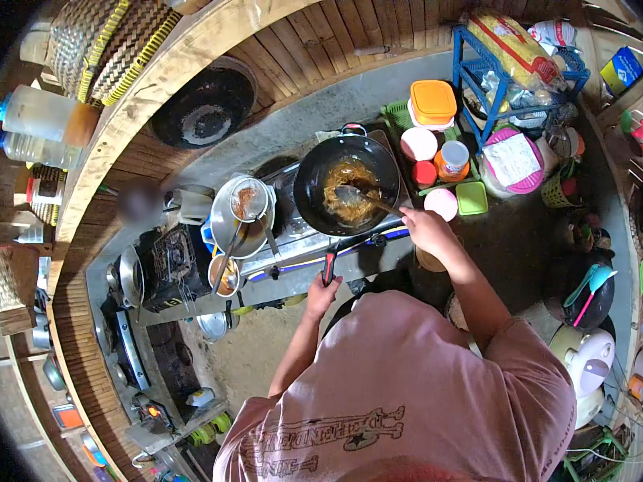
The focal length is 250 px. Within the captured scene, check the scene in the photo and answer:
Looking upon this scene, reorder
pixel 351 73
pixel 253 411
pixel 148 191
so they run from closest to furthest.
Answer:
pixel 253 411
pixel 351 73
pixel 148 191

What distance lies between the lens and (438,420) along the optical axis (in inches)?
7.06

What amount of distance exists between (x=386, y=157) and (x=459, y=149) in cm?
23.5

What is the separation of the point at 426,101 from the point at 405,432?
0.876 meters

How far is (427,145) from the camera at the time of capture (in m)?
0.742

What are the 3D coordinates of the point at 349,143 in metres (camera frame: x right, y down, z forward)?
(0.086, -0.314, 0.745)

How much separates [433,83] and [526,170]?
16.71 inches

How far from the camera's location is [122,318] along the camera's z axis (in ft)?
4.988

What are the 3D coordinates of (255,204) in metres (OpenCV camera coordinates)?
(-0.228, -0.126, 0.829)

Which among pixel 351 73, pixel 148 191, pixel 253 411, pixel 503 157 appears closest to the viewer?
pixel 253 411

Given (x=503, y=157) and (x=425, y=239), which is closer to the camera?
(x=425, y=239)

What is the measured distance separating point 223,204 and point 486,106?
0.971 m

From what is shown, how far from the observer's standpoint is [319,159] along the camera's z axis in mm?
752

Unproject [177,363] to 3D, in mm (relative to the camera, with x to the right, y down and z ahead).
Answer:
(-1642, 1343, 2171)

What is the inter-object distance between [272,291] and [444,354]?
0.835 meters

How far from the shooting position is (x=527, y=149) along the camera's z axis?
518mm

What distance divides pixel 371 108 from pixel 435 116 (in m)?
0.265

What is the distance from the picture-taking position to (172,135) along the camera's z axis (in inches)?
21.32

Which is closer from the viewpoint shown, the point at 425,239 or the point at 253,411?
the point at 253,411

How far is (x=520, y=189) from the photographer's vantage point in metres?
0.554

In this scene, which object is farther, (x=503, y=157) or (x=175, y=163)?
(x=175, y=163)

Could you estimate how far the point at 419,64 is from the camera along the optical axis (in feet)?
1.986

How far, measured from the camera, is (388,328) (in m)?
0.398
